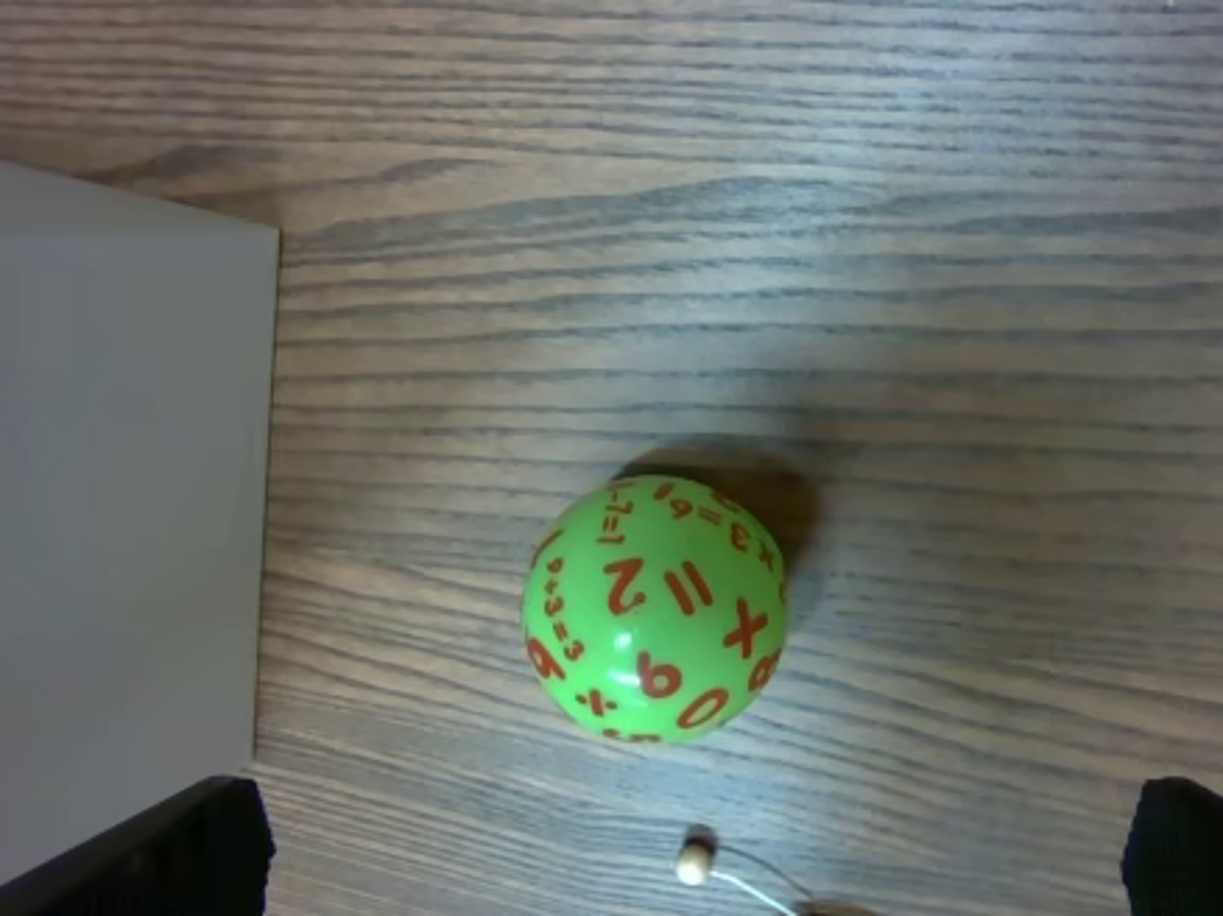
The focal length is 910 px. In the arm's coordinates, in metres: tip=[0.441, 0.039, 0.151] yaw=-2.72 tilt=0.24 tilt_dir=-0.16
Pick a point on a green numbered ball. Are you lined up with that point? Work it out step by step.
Green numbered ball: pixel (657, 562)
Where the gripper would land: (805, 460)
Error right in the image: about -0.027 m
Error up in the image: about -0.010 m
Image right, in the arm's axes = (cos(yaw), sin(yaw)) = (cos(-2.72), sin(-2.72)) = (-0.912, -0.409)
Image up, in the arm's axes = (-sin(yaw), cos(yaw)) = (0.409, -0.912)
Move = error right * image right + error up * image up = -0.027 * (-0.912, -0.409) + (-0.010) * (0.409, -0.912) = (0.021, 0.020) m
Target = tip + move = (0.441, 0.039) + (0.021, 0.020) = (0.462, 0.059) m
Length of the move = sqrt(0.021^2 + 0.020^2) = 0.029 m
Lined up (within 0.02 m)? 0.029 >= 0.02, so no
